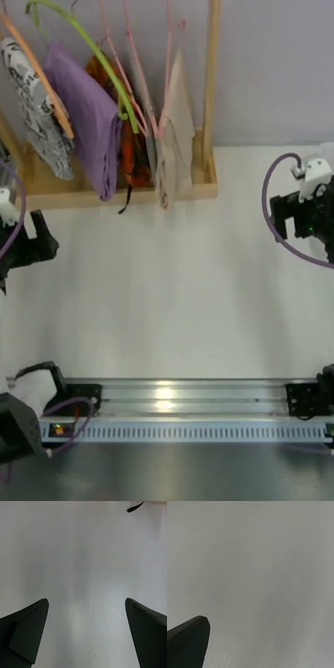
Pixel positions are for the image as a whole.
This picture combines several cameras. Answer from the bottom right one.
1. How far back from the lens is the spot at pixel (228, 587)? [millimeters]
It's roughly 366 millimeters from the lens.
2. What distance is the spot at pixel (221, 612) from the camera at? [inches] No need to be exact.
14 inches, roughly.
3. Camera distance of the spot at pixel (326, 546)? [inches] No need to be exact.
It's 15 inches away.
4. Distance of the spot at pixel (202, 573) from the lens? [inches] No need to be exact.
Approximately 15 inches.
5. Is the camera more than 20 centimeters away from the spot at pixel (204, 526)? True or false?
True
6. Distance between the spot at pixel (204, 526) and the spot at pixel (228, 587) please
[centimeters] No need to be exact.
About 9 centimeters apart.
